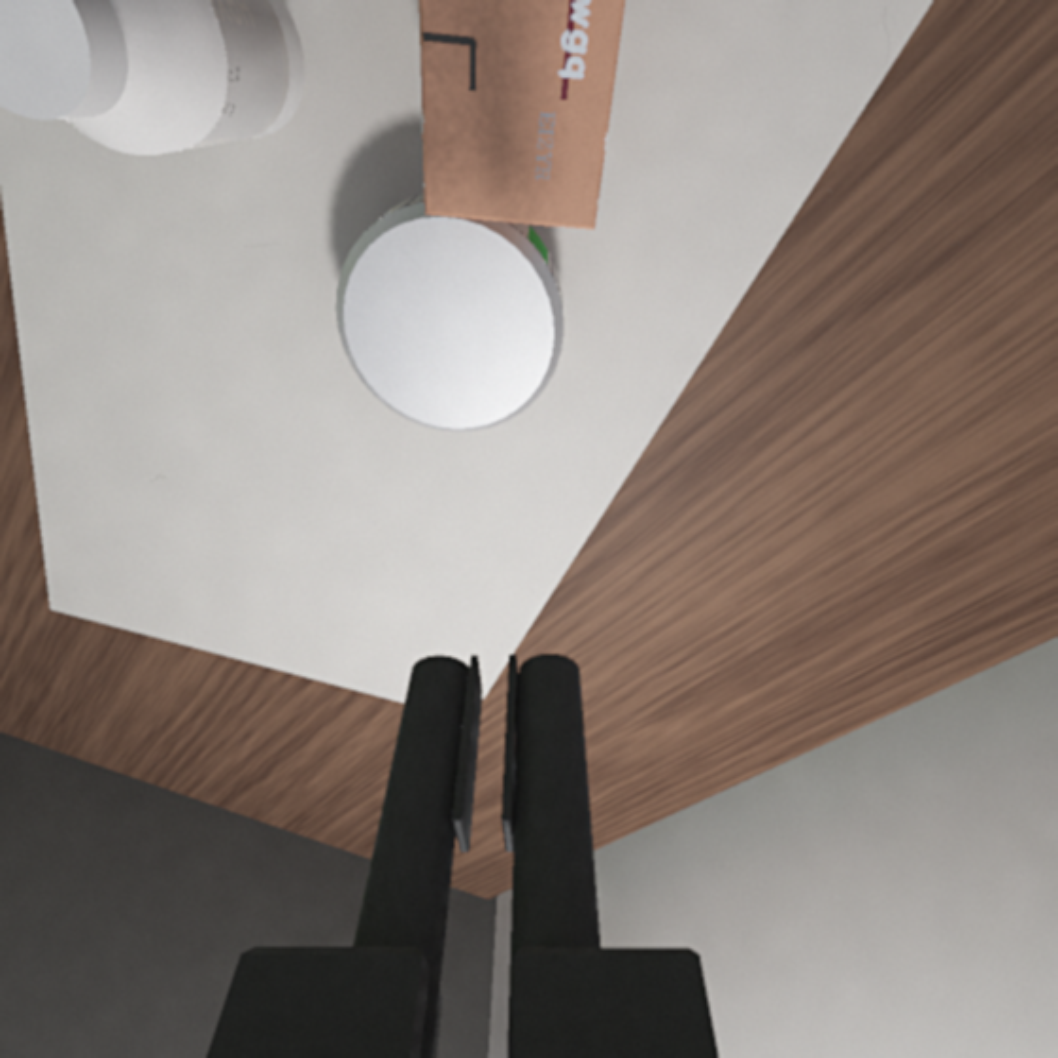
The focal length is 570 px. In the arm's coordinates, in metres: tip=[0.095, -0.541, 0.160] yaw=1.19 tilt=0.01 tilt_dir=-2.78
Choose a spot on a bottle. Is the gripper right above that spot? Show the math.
Bottle: pixel (153, 68)
Spot straight below the gripper: (518, 386)
Gap right in the picture ≈ -0.075 m
Gap up in the picture ≈ 0.098 m
Picture right, in the arm's axes = (cos(yaw), sin(yaw)) = (cos(1.19), sin(1.19)) = (0.372, 0.928)
Picture up, in the arm's axes = (-sin(yaw), cos(yaw)) = (-0.928, 0.372)
Move = gap right * picture right + gap up * picture up = -0.075 * (0.372, 0.928) + 0.098 * (-0.928, 0.372) = (-0.119, -0.033) m
Target = tip + move = (0.095, -0.541) + (-0.119, -0.033) = (-0.024, -0.574) m
Length of the move = sqrt((-0.119)^2 + (-0.033)^2) = 0.123 m
Lined up (within 0.02 m)? 0.123 >= 0.02, so no
